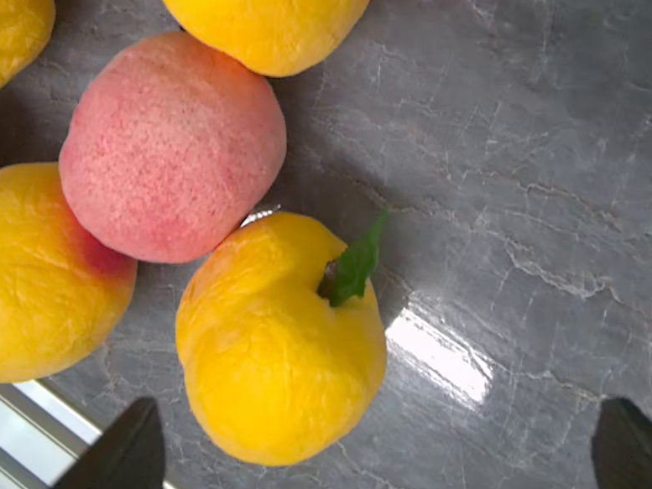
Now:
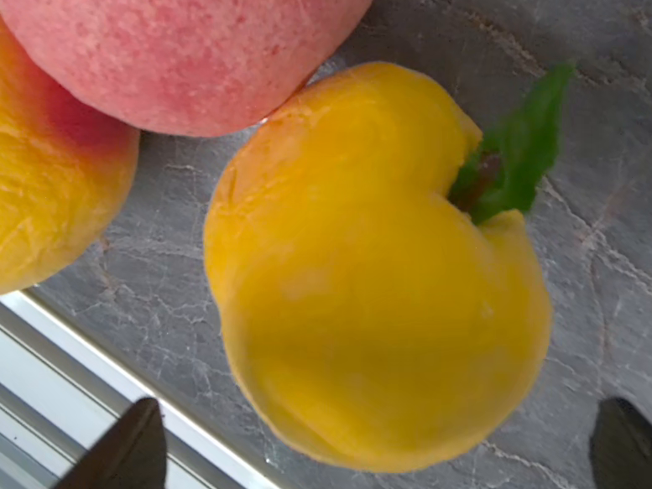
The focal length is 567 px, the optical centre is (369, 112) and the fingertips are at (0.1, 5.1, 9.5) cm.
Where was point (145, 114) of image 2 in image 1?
[143, 251]
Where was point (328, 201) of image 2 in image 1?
[242, 293]
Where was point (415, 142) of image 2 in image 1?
[293, 257]
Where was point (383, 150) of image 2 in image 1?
[273, 263]
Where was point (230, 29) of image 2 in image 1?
[188, 204]
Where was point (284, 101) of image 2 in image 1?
[222, 239]
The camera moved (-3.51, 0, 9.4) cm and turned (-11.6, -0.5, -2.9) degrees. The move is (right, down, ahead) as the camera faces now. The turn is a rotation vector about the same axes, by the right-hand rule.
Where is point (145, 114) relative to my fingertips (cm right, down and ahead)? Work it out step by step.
Same point in image 1: (143, 251)
Lens distortion: small
Corrected for the turn = (143, 251) rotated by (11.6, 0.5, 2.9) degrees = (151, 122)
Disparity in y = 122 − 114 = 8 px, too small to triangulate
Depth by eye ≈ 11.6 cm
Right of the camera = (x − centre x) × depth / focal length = (145 − 369) × 11.6 / 567 = -4.6 cm
Down from the camera = (y − centre y) × depth / focal length = (114 − 112) × 11.6 / 567 = 0.0 cm
Offset = (right, down, depth) − fingertips = (-4.6, 0.0, 11.6) − (0.1, 5.1, 9.5) = (-4.7, -5.1, 2.1) cm
Between the fingers? no
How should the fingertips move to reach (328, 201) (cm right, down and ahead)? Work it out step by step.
Same point in image 1: (242, 293)
Lens distortion: small
Corrected for the turn = (242, 293) rotated by (11.6, 0.5, 2.9) degrees = (246, 166)
Disparity in x = 246 − 328 = -82 px
Pixels from centre = 246 − 369 = -123 px
Depth = (focal length × move right − pixels from centre × move ahead) / disparity = (567 × (-3.51) − (-123) × 9.4) / (-82) = (-1990.17 − (-1156.2)) / (-82) = -833.97 / (-82) = 10.2 cm
Right of the camera = (x − centre x) × depth / focal length = (328 − 369) × 10.2 / 567 = -0.7 cm
Down from the camera = (y − centre y) × depth / focal length = (201 − 112) × 10.2 / 567 = 1.6 cm
Offset = (right, down, depth) − fingertips = (-0.7, 1.6, 10.2) − (0.1, 5.1, 9.5) = (-0.8, -3.5, 0.7) cm
Between the fingers? no
